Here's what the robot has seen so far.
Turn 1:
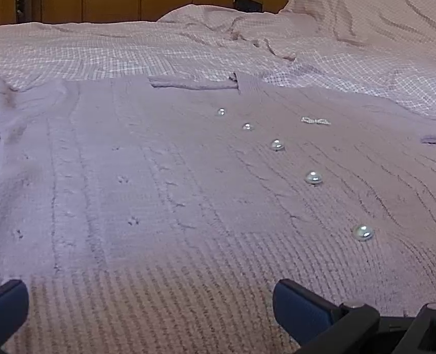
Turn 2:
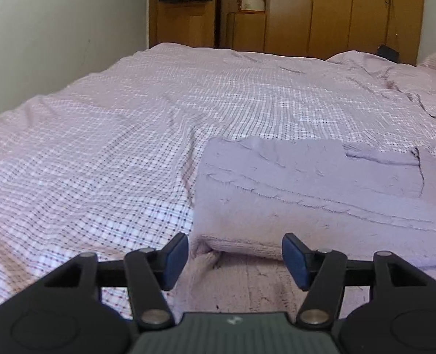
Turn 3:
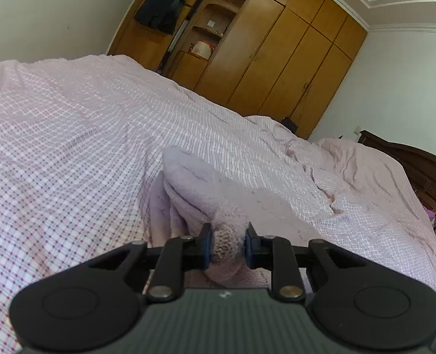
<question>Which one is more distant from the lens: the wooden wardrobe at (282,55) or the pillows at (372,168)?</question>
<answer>the wooden wardrobe</answer>
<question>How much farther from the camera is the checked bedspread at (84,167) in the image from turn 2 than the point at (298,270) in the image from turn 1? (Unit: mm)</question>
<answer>99 millimetres</answer>
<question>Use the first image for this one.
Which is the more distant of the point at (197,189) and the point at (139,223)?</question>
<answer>the point at (197,189)</answer>
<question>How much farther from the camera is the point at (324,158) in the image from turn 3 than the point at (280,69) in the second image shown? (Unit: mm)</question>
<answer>467 millimetres</answer>
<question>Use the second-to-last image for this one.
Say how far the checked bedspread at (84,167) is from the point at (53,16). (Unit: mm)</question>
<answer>~2326 millimetres</answer>
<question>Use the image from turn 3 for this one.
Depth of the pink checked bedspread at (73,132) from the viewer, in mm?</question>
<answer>~260 millimetres</answer>
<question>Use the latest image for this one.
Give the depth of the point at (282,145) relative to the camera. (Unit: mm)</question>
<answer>~1310 millimetres</answer>
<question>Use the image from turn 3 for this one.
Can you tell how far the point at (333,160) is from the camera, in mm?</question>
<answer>~1500 millimetres</answer>
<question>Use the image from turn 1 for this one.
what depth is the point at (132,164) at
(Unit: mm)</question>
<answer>~298 millimetres</answer>
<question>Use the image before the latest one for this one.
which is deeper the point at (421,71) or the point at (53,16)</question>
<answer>the point at (53,16)</answer>
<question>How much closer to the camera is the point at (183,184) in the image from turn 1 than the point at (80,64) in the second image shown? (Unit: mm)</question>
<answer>1977 millimetres</answer>
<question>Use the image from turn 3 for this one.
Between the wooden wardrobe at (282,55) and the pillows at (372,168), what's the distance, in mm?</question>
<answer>~2176 millimetres</answer>
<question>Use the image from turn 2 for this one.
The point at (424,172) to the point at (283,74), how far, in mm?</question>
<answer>~668 millimetres</answer>
